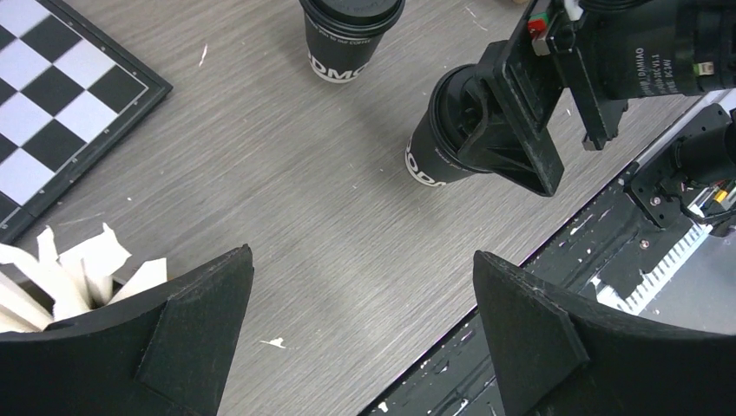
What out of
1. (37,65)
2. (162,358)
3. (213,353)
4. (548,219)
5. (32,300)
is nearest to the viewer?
(162,358)

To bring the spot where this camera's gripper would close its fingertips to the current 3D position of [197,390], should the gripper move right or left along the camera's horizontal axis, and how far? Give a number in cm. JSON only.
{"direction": "left", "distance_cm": 4.4}

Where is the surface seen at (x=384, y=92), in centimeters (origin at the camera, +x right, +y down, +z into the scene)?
(1.9, -13.0, 41.1)

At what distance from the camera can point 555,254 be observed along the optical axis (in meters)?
0.42

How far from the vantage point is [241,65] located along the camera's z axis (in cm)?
38.3

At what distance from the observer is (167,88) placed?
0.34 meters

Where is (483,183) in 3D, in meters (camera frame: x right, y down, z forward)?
(0.129, -0.030, 0.416)

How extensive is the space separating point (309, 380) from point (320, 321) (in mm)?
54

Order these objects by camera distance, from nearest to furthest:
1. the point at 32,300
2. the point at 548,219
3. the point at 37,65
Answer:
the point at 32,300, the point at 37,65, the point at 548,219

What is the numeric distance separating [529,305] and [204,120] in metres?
0.35

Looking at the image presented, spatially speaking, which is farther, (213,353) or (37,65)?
(37,65)

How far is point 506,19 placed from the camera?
0.46 metres

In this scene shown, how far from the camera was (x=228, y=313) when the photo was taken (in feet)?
0.40

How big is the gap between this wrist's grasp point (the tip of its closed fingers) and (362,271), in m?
0.23

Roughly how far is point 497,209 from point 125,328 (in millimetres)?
392

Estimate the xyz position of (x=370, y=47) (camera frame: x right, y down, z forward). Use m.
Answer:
(0.002, -0.146, 0.333)

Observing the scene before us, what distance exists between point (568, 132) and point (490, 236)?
0.17 metres

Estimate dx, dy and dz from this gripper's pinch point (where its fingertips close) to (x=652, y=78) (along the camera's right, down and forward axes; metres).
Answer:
(0.135, -0.080, 0.024)

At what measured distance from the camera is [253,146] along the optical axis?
0.37m

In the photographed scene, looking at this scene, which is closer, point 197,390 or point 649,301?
point 197,390

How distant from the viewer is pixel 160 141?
355mm

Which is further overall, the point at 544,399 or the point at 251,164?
the point at 251,164

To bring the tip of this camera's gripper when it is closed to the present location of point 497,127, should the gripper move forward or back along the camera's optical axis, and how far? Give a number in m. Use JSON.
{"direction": "forward", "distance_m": 0.074}

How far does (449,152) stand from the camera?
0.29 metres

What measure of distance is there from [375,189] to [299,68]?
5.98 inches

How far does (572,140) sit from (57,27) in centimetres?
54.5

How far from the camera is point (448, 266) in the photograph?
39.1 cm
